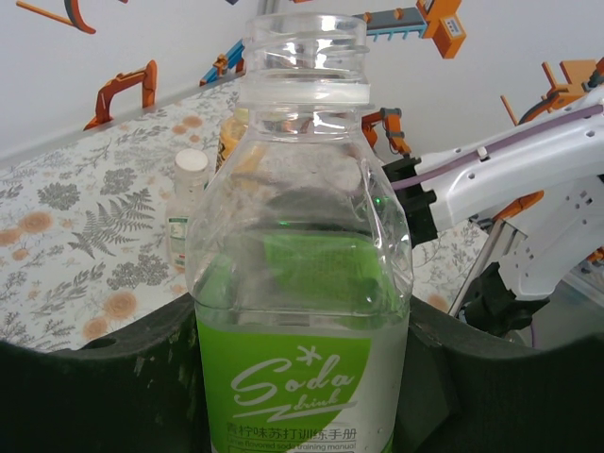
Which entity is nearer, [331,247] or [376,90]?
[331,247]

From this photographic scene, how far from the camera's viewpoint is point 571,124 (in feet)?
0.998

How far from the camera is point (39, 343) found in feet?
1.495

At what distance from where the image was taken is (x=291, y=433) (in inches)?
3.54

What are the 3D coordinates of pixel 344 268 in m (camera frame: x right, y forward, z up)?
(0.011, 0.085, -0.009)

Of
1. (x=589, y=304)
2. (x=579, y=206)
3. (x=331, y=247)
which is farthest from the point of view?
(x=589, y=304)

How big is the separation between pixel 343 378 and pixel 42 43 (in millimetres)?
713

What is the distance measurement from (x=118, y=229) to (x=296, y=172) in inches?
22.32

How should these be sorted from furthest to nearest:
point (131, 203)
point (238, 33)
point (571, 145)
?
point (238, 33), point (131, 203), point (571, 145)

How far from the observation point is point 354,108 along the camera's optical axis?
3.72 inches

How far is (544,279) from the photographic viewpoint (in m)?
0.477

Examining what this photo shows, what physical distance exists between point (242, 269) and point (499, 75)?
78.0 centimetres

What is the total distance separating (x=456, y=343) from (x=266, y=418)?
48 mm

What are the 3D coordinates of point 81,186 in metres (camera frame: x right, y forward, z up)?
(-0.363, 0.615, 0.069)

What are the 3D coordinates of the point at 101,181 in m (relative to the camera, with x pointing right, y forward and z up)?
(-0.338, 0.631, 0.078)

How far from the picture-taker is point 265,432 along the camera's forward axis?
0.297 feet

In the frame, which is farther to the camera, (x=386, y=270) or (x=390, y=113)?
(x=390, y=113)

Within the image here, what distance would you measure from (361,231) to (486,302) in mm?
557

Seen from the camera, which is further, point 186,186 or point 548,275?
point 548,275

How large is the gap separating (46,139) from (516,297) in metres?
0.819

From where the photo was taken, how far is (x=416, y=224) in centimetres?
34.5

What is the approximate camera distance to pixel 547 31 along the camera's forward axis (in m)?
0.615

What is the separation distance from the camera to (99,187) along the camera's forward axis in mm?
623
